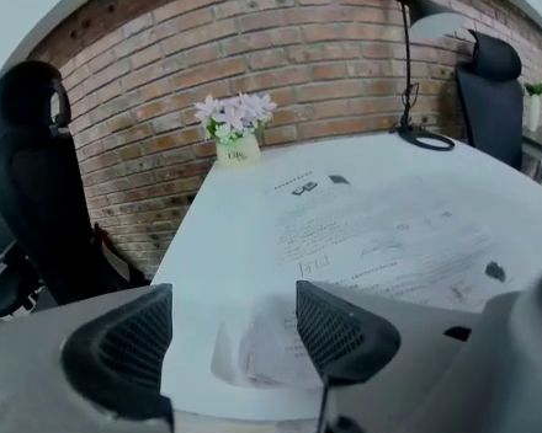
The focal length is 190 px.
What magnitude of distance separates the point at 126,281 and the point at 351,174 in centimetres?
72.9

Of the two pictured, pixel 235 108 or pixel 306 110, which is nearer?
pixel 235 108

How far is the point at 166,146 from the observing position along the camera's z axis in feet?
1.830

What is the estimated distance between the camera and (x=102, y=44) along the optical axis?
30.1cm

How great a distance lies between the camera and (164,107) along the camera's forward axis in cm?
47.9

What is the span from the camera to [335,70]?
475 millimetres

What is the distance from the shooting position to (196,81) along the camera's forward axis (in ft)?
1.476

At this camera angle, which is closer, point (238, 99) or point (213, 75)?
point (238, 99)

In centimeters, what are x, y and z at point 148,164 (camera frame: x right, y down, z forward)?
(-46.1, -19.4, 58.6)

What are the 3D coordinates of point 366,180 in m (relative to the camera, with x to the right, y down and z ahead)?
(0.186, -0.066, 0.346)

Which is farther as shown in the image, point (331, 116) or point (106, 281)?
point (331, 116)

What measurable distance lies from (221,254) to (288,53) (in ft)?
1.906

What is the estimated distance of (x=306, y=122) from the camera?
56.6 centimetres

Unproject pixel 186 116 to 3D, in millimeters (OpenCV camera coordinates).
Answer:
(-269, -329, 508)

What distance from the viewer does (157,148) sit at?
0.555 metres

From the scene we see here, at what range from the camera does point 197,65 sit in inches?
16.61

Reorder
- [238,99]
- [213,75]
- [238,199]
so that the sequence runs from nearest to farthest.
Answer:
[238,199] < [238,99] < [213,75]

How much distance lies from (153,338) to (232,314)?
0.116 meters

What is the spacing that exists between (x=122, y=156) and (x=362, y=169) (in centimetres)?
80.2

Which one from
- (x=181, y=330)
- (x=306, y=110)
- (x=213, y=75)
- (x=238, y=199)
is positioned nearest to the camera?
(x=181, y=330)

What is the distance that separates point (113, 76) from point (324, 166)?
74.0cm

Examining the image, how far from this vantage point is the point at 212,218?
1.026ft

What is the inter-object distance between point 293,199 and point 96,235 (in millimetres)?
575
